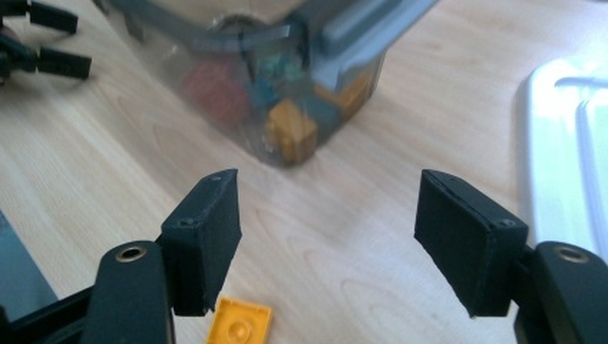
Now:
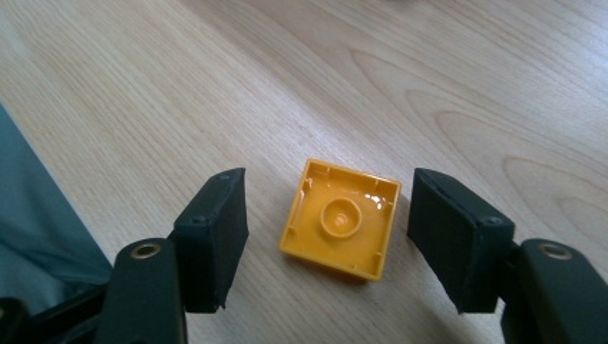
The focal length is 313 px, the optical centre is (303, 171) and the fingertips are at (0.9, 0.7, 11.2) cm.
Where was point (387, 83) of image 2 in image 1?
[277, 233]
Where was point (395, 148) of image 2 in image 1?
[278, 278]
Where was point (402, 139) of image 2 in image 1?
[283, 271]
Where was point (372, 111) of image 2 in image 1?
[266, 252]
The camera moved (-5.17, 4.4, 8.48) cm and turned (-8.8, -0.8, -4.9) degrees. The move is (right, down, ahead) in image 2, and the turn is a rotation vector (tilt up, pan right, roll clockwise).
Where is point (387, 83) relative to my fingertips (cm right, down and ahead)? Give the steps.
Match in image 1: (277, 233)
Lens distortion: small
With the camera's turn undone = (277, 233) rotated by (8.8, 0.8, 4.9) degrees = (279, 182)
Disparity in x = 279 - 387 = -108 px
Pixels from centre = 279 - 303 = -24 px
Depth = (focal length * move right - pixels from centre * move ahead) / disparity = (313 * (-5.17) - (-24) * 8.48) / (-108) = (-1618.21 - (-203.52)) / (-108) = -1414.69 / (-108) = 13.1 cm
Right of the camera = (x - centre x) * depth / focal length = (387 - 303) * 13.1 / 313 = 3.5 cm
Down from the camera = (y - centre y) * depth / focal length = (83 - 171) * 13.1 / 313 = -3.7 cm
From the fingertips = (right, down, depth) - fingertips = (3.5, -3.7, 13.1) - (0.9, 0.7, 11.2) = (2.6, -4.4, 1.9) cm
Between the fingers? no
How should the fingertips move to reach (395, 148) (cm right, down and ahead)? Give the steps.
Match in image 1: (278, 278)
Lens distortion: small
With the camera's turn undone = (278, 278) rotated by (8.8, 0.8, 4.9) degrees = (277, 224)
Disparity in x = 277 - 395 = -118 px
Pixels from centre = 277 - 303 = -26 px
Depth = (focal length * move right - pixels from centre * move ahead) / disparity = (313 * (-5.17) - (-26) * 8.48) / (-118) = (-1618.21 - (-220.48)) / (-118) = -1397.73 / (-118) = 11.8 cm
Right of the camera = (x - centre x) * depth / focal length = (395 - 303) * 11.8 / 313 = 3.5 cm
Down from the camera = (y - centre y) * depth / focal length = (148 - 171) * 11.8 / 313 = -0.9 cm
From the fingertips = (right, down, depth) - fingertips = (3.5, -0.9, 11.8) - (0.9, 0.7, 11.2) = (2.6, -1.6, 0.6) cm
Between the fingers? maybe
